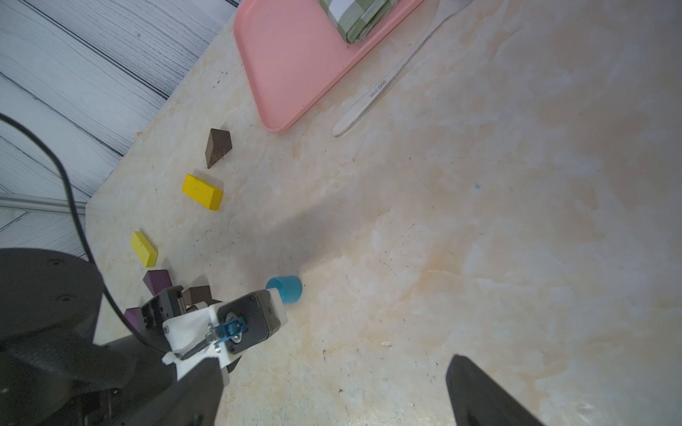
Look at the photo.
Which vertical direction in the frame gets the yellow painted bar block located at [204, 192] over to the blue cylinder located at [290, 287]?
down

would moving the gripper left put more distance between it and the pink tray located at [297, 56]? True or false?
false

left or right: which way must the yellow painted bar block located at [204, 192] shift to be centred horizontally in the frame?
right

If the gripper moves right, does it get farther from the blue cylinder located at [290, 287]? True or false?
true

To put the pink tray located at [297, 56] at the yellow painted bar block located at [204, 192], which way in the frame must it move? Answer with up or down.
down

